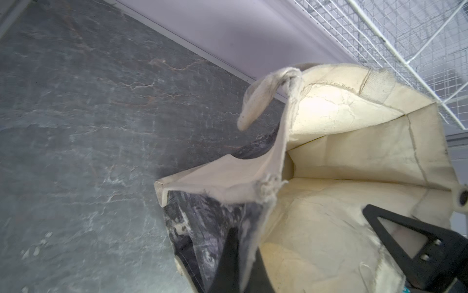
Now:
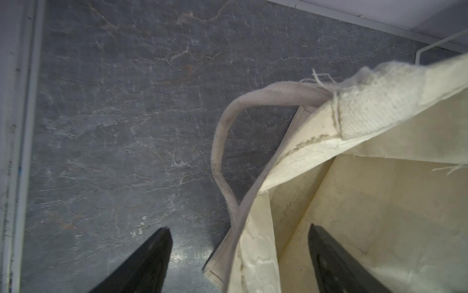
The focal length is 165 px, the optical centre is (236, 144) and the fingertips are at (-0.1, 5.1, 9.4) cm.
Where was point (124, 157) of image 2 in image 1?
[50, 162]
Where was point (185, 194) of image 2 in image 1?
[110, 214]
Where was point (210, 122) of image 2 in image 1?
[157, 148]
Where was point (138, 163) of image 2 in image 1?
[65, 172]
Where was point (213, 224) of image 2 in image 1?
[132, 251]
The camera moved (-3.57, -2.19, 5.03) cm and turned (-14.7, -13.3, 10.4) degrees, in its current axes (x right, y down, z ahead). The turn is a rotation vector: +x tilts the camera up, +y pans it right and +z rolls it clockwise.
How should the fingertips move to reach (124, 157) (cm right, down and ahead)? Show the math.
Same point in image 1: (50, 162)
Lens distortion: small
Without the rotation = (50, 162) rotated by (14.7, 13.3, -10.4) degrees = (123, 144)
Shift in y = 144 − 157 = -13 px
Pixels from centre = 144 − 144 = 0 px
Depth = (focal length × move down − pixels from centre × move ahead) ÷ shift = (165 × (-2.19) − 0 × 5.03) ÷ (-13) = (-361.35 − 0) ÷ (-13) = -361.35 ÷ (-13) = 27.8 cm
Right of the camera ≈ -19.1 cm
Down from the camera ≈ 2.1 cm
From the fingertips = (right, down, depth) − fingertips = (-19.1, 2.1, 27.8) − (-0.1, 5.1, 9.4) = (-19.0, -3.0, 18.4) cm
Is that point where the fingertips would close? no
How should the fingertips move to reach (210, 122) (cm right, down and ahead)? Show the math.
Same point in image 1: (157, 148)
Lens distortion: small
Without the rotation = (157, 148) rotated by (14.7, 13.3, -10.4) degrees = (197, 117)
Shift in x = 197 − 210 = -13 px
Pixels from centre = 197 − 236 = -39 px
Depth = (focal length × move right − pixels from centre × move ahead) ÷ shift = (165 × (-3.57) − (-39) × 5.03) ÷ (-13) = (-589.05 − (-196.17)) ÷ (-13) = -392.88 ÷ (-13) = 30.2 cm
Right of the camera ≈ -4.8 cm
Down from the camera ≈ -3.7 cm
From the fingertips = (right, down, depth) − fingertips = (-4.8, -3.7, 30.2) − (-0.1, 5.1, 9.4) = (-4.7, -8.8, 20.8) cm
Is that point where the fingertips would close? no
